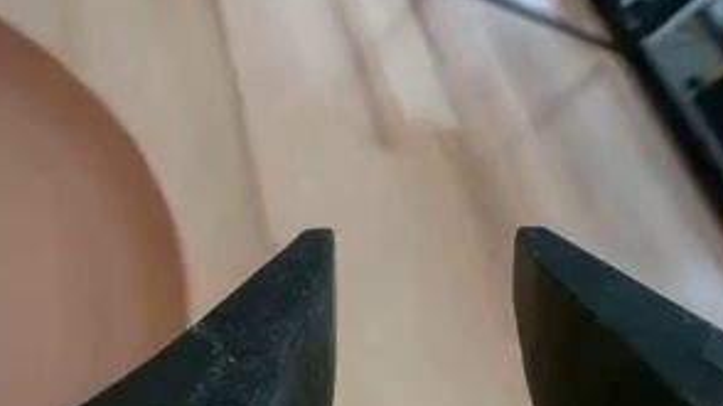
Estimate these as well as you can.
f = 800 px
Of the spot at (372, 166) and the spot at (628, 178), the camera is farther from the spot at (628, 178).
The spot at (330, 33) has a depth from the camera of 15.4 inches.
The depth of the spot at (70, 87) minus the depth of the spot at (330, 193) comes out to -2.9 inches.
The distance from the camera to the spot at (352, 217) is 12.6 inches.
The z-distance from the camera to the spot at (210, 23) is 13.2 inches.
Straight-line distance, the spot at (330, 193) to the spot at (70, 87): 4.4 inches.
